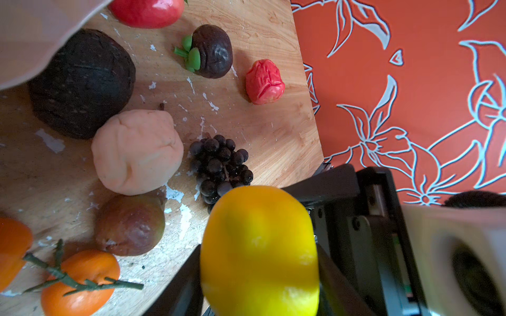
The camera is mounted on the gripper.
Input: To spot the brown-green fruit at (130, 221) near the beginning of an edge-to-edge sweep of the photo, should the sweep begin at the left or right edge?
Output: Left.
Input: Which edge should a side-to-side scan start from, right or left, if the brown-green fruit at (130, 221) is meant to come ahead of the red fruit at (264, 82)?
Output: Left.
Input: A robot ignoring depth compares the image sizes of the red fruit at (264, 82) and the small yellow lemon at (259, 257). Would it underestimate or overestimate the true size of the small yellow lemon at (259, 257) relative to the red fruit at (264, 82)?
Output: Overestimate.
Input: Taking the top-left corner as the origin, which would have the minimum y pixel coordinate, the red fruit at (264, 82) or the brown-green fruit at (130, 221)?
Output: The red fruit.
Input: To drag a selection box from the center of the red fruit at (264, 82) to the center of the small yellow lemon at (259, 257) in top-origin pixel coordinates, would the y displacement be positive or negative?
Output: Positive.
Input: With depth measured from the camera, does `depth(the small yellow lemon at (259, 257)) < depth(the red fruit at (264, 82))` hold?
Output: Yes.
